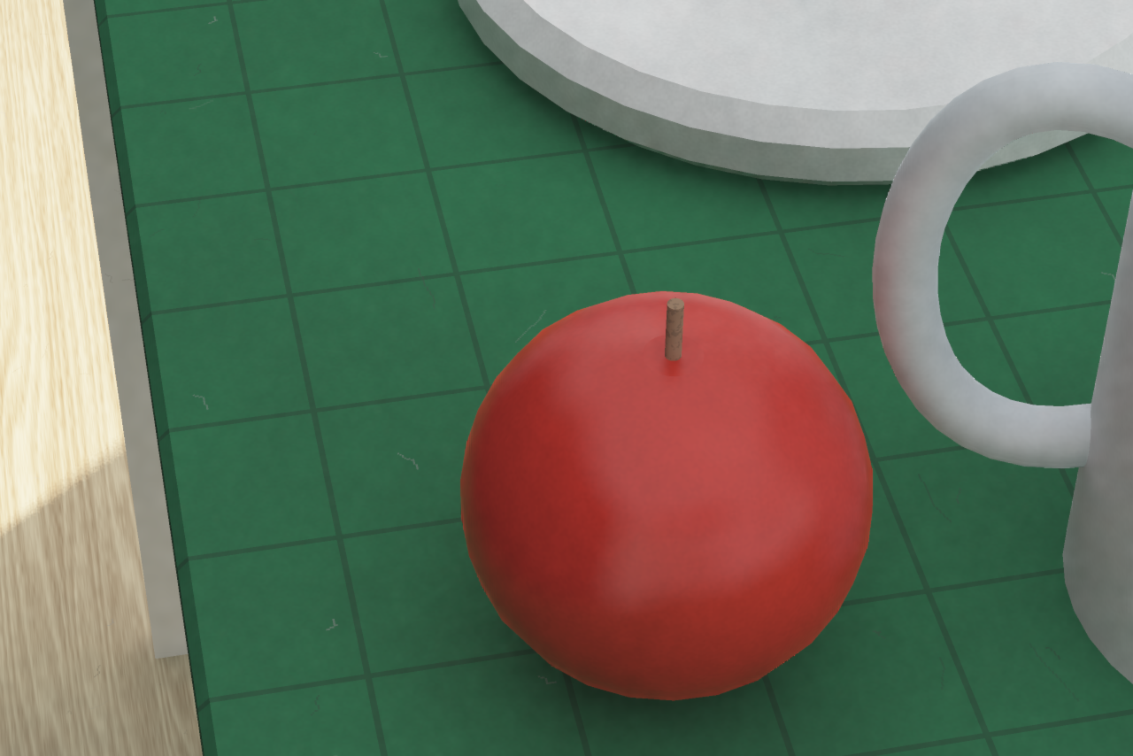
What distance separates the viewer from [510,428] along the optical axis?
409 mm

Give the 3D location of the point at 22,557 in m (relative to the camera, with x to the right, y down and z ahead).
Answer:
(-0.337, 0.111, 1.709)

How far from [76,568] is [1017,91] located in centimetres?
137.0

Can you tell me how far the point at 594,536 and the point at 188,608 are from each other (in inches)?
3.34

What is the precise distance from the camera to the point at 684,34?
0.53 metres

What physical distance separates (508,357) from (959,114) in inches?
4.77

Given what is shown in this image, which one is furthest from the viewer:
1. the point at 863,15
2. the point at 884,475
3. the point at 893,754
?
the point at 863,15

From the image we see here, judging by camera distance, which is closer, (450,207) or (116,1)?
(450,207)

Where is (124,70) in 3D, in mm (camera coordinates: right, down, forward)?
(-89, -62, 553)

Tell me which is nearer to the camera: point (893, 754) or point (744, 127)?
point (893, 754)

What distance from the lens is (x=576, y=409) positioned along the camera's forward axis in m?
0.40

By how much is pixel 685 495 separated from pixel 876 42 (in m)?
0.16

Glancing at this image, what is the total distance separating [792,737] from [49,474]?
138.2 cm

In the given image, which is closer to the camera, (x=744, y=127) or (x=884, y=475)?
(x=884, y=475)

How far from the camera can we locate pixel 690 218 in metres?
0.52

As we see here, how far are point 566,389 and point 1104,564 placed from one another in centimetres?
9.3

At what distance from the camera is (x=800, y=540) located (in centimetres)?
40.2

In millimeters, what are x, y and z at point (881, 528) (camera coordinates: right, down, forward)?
(53, 25, 463)

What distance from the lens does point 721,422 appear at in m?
0.40

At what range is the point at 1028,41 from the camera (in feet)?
1.75

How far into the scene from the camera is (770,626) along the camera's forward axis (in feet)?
1.33

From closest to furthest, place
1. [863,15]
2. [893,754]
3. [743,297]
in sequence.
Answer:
1. [893,754]
2. [743,297]
3. [863,15]

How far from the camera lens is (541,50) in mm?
535
